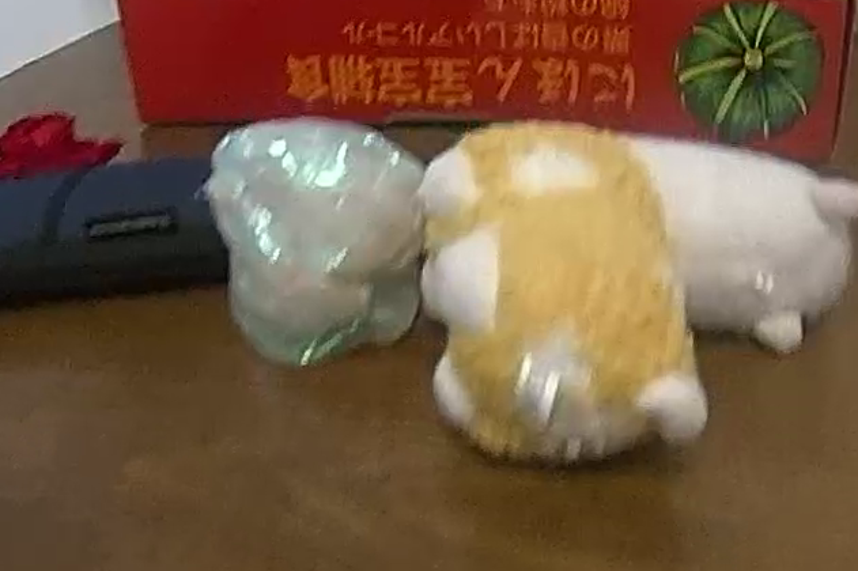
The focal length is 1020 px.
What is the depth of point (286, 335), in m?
0.268
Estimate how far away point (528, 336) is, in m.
0.204
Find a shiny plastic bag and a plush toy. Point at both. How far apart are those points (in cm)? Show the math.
Shiny plastic bag: at (313, 203), depth ≈ 25.4 cm
Plush toy: at (548, 276), depth ≈ 20.6 cm
Gap across the image ≈ 6.3 cm
Depth gap = 25.4 − 20.6 = 4.8 cm
Straight-line distance = √(gap across the image² + depth gap²) = √(6.3² + 4.8²) = 7.9 cm
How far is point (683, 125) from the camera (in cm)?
40.1
